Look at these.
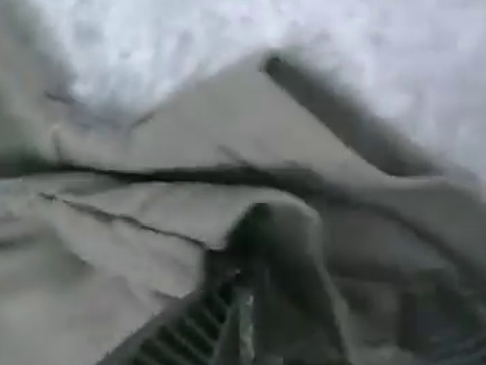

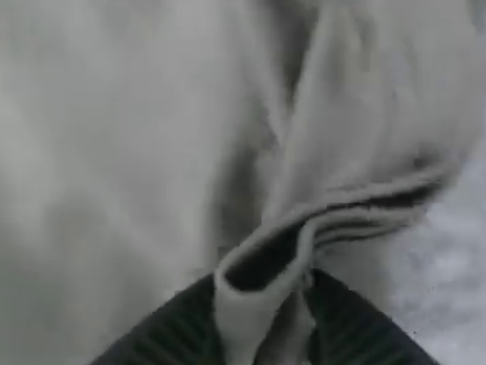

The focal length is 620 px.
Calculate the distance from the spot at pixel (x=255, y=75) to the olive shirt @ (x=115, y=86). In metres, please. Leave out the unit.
0.038
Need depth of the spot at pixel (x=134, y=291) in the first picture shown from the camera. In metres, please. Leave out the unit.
0.154
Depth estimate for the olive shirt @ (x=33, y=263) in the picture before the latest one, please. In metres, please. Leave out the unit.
0.151
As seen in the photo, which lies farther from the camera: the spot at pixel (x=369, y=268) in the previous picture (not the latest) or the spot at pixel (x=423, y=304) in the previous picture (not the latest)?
spot at pixel (x=369, y=268) in the previous picture (not the latest)
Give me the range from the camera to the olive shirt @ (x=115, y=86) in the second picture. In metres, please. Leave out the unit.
0.159
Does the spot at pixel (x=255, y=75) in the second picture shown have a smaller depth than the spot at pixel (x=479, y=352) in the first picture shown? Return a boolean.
False
